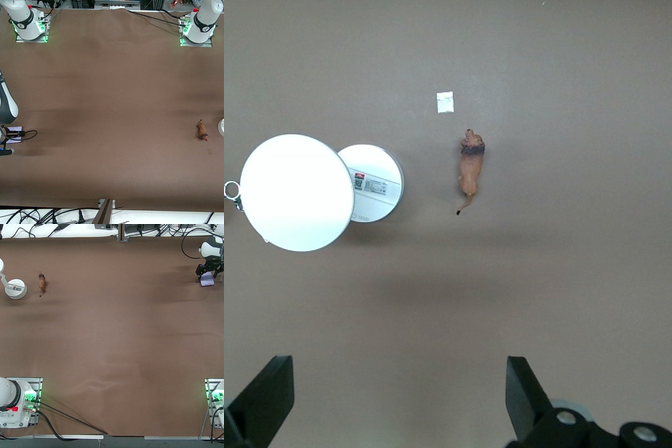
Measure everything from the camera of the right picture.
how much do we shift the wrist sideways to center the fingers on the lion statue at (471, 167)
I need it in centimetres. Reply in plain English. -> Laterally, the lion statue at (471, 167) lies away from the gripper tips by 8 cm to the right.
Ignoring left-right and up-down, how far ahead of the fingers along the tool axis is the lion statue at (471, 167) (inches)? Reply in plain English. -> To be level with the lion statue at (471, 167), the gripper must still advance 14 in.
